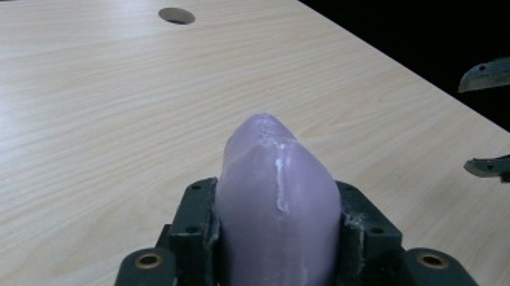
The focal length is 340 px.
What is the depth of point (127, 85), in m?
0.336
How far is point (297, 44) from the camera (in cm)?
48.8
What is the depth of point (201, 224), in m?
0.079
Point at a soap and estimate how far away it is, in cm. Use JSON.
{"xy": [277, 195], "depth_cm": 7.4}
